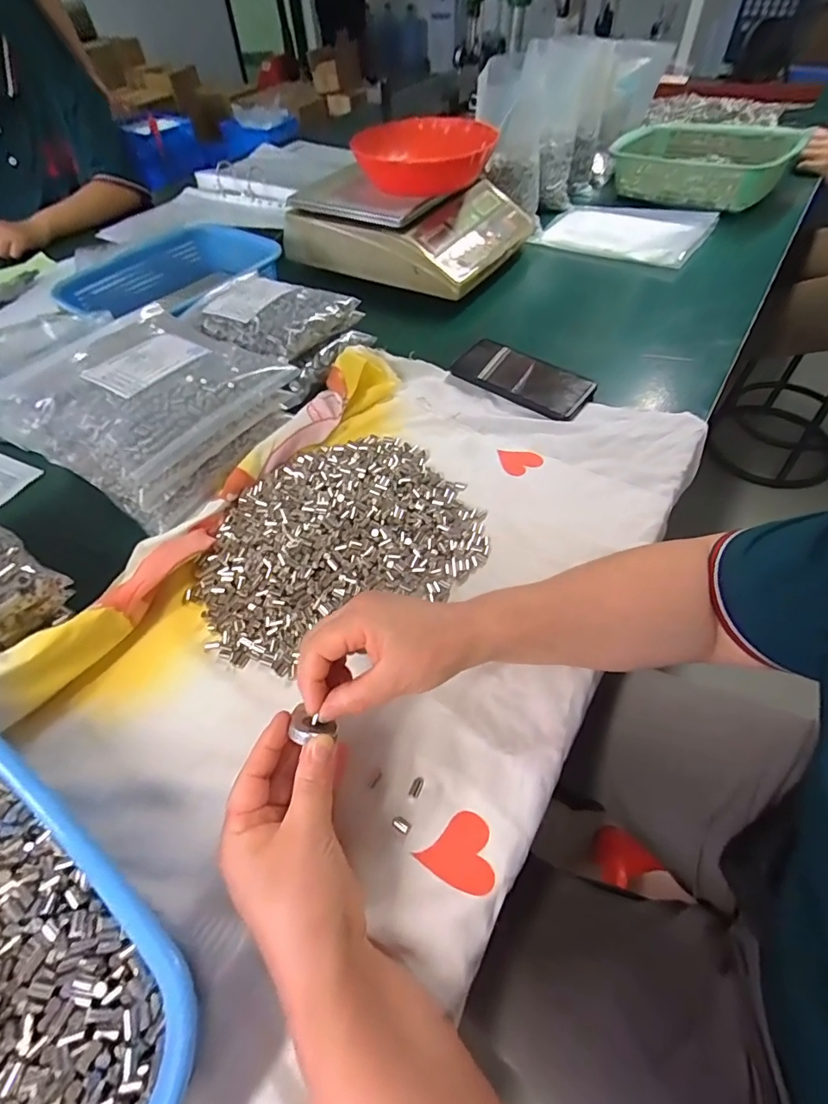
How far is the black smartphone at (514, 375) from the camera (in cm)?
59.2
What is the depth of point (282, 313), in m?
0.556
